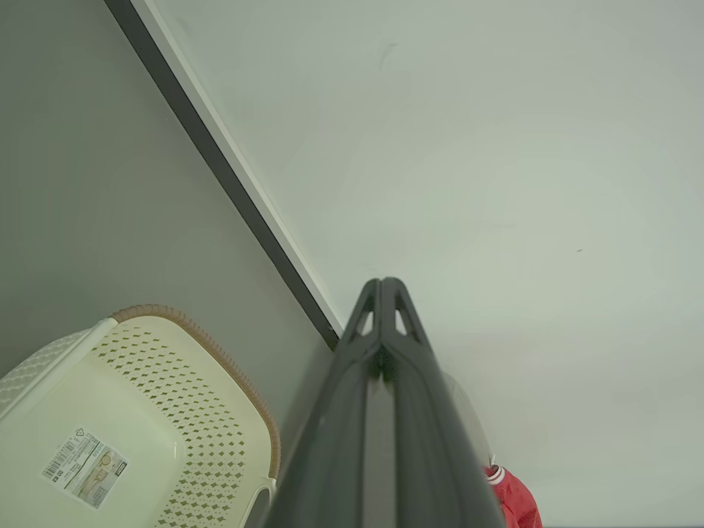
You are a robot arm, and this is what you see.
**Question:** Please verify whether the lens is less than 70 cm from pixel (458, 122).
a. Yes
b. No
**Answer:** a

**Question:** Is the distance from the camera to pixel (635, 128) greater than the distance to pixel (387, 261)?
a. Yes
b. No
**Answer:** b

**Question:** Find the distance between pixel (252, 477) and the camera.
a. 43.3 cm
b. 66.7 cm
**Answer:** a

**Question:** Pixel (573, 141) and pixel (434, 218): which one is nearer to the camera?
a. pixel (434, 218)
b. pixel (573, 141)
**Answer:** b

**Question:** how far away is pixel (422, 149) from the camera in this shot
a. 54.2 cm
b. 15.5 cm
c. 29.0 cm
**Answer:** a

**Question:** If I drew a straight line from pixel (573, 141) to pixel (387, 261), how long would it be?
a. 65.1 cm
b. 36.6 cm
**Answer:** b

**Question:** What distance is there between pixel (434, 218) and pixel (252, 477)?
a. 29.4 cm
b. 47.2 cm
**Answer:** b

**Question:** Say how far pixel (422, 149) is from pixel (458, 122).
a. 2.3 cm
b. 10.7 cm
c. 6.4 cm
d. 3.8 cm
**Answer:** c

